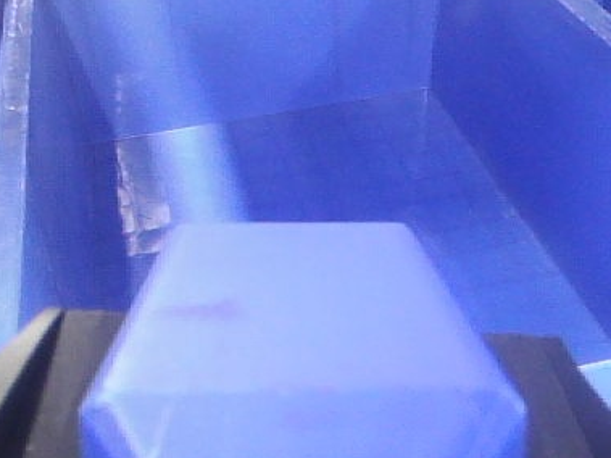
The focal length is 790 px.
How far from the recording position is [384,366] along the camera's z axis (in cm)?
7.9

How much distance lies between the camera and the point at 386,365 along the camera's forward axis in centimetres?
7.9

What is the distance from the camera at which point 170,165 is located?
653 millimetres

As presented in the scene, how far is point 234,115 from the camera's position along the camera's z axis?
2.272 ft

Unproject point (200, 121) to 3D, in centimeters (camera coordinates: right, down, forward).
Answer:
(-9.1, -9.3, 68.8)

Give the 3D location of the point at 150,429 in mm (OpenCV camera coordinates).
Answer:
(-14, 18, 70)

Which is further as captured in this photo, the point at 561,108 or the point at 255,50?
the point at 255,50

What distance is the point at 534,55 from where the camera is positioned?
0.53 metres

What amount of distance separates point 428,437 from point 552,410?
0.089 feet

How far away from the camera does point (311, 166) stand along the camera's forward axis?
2.119ft

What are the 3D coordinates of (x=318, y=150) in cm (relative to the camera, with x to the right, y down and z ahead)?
(1.1, -6.5, 66.1)

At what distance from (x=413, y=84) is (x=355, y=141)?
9.2 cm

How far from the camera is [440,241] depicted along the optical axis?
22.60 inches

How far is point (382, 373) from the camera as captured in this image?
0.256 ft

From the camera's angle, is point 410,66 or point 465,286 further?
point 410,66

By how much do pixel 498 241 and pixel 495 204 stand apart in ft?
0.13

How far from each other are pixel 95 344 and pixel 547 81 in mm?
469

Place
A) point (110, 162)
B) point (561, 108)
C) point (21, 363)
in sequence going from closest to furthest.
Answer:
point (21, 363) < point (561, 108) < point (110, 162)

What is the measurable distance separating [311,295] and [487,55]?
1.779ft

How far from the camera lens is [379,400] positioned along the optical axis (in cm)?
7.4

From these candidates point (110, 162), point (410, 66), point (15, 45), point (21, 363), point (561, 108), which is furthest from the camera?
point (410, 66)
